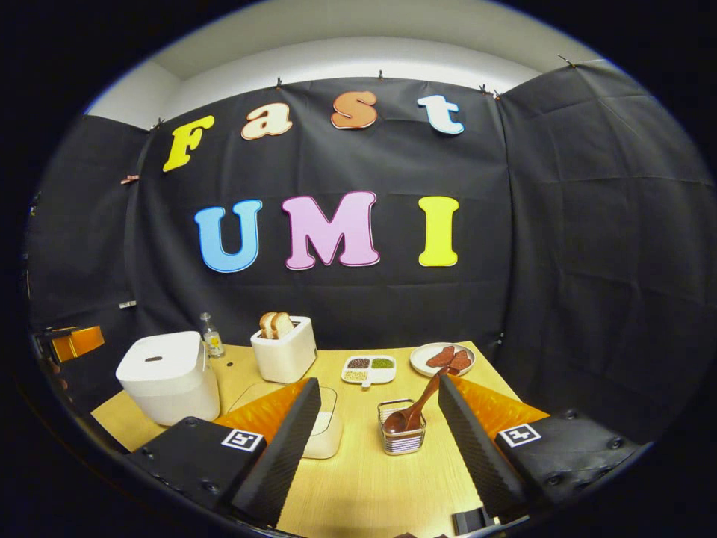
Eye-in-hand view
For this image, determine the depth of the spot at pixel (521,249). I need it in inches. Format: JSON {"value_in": 32.4}
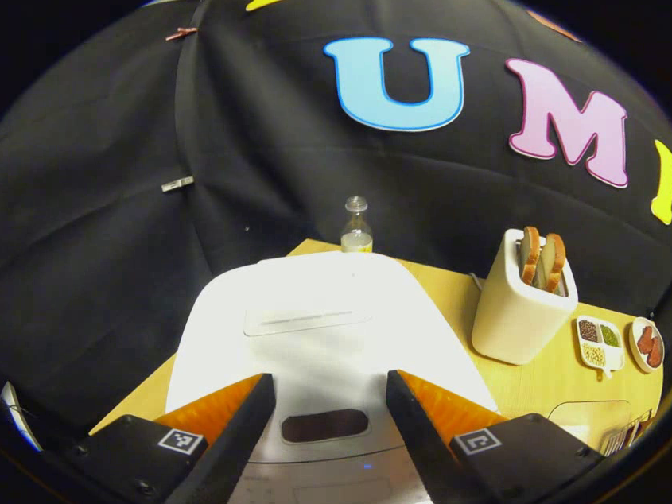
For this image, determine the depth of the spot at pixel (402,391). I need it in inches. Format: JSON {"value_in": 4.6}
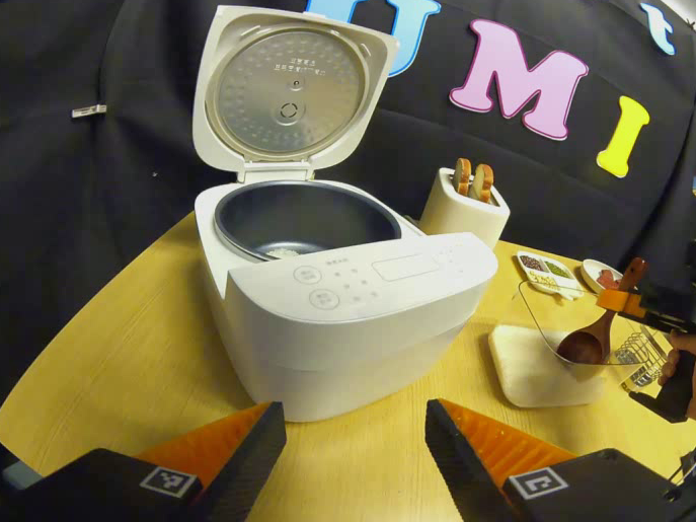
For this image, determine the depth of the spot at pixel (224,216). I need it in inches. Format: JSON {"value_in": 12.8}
